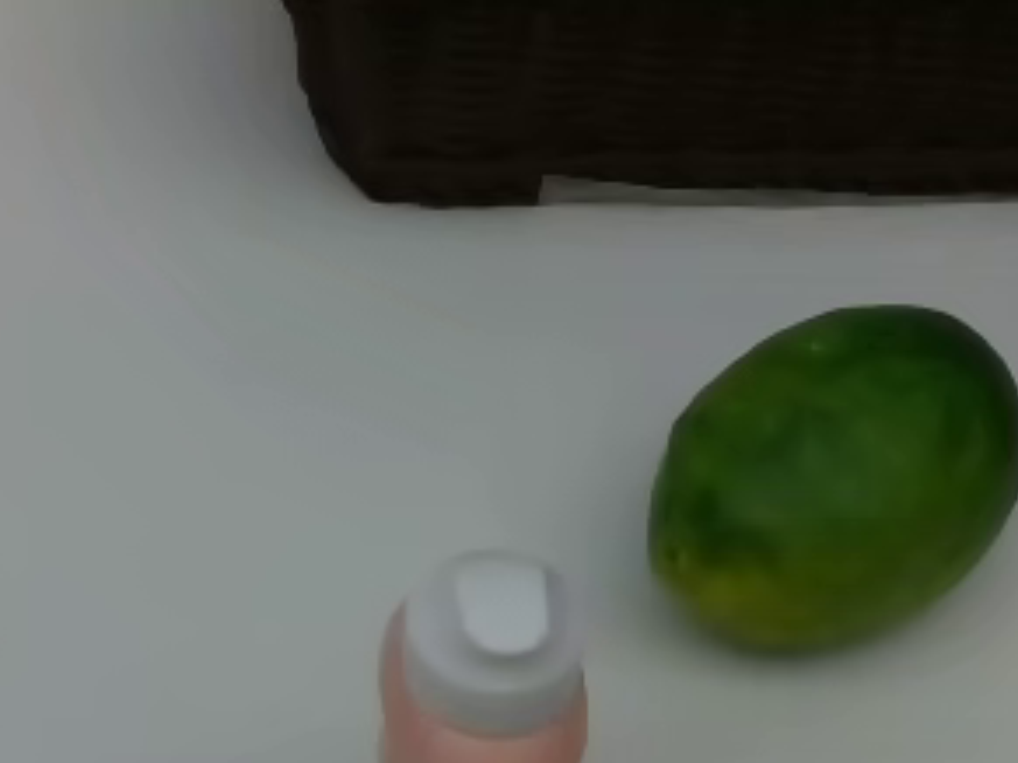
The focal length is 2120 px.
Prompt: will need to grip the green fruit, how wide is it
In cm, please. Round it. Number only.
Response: 8

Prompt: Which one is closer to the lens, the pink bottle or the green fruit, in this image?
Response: pink bottle

